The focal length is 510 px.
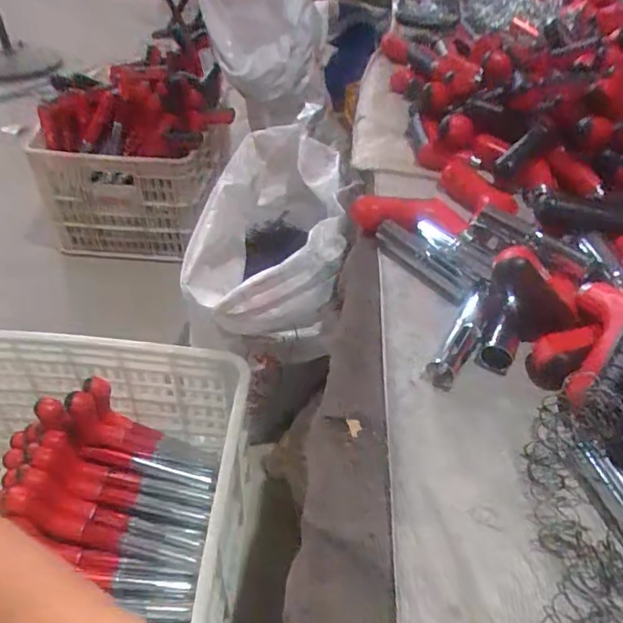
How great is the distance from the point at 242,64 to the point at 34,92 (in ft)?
2.677

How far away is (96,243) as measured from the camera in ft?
4.577

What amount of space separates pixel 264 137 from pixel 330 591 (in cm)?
80.7

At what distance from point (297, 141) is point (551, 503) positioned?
2.476ft

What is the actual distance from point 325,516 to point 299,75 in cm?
122.9

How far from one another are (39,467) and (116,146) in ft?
3.039

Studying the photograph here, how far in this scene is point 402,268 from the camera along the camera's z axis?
0.539 metres

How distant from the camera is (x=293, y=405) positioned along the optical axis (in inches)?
39.84

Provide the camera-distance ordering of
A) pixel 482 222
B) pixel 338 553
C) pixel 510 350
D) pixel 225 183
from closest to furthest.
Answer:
pixel 338 553, pixel 510 350, pixel 482 222, pixel 225 183

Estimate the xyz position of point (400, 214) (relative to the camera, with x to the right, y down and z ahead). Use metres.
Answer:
(0.102, -0.111, 0.583)

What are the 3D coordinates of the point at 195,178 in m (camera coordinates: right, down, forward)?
(-0.285, -0.328, 1.260)

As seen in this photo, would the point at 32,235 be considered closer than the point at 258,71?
No

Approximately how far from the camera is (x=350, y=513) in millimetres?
355

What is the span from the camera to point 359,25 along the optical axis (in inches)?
64.24

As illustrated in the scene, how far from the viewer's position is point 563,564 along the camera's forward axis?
0.338m

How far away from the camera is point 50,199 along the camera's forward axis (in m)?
1.292

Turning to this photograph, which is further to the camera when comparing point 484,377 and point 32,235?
point 32,235

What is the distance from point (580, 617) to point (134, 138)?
53.54 inches

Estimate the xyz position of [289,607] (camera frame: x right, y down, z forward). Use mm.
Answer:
(-14, 187, 322)

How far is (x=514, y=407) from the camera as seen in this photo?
1.409 feet

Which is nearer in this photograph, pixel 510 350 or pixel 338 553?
pixel 338 553

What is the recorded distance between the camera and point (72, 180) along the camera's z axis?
124.7cm

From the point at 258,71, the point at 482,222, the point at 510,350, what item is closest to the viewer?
the point at 510,350
